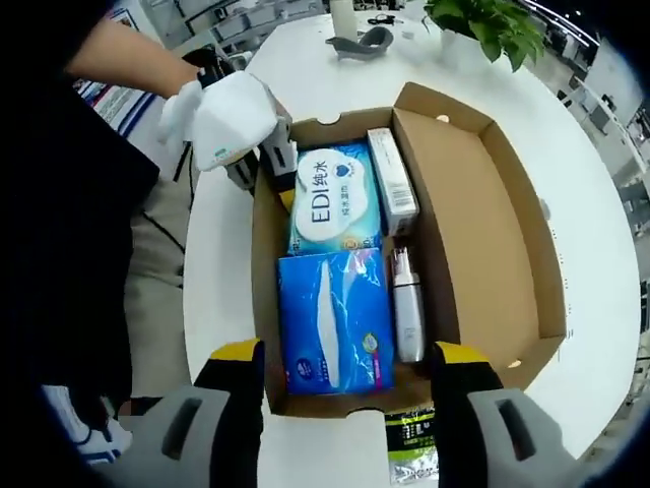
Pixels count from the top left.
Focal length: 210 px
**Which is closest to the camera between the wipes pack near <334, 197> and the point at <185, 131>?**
the point at <185, 131>

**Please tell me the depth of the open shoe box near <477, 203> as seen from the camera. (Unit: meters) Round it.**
0.18 m

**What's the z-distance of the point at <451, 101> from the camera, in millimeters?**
190 mm

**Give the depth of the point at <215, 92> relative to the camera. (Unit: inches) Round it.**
4 in

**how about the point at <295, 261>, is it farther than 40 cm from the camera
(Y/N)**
N

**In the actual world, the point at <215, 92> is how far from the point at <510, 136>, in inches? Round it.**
19 in

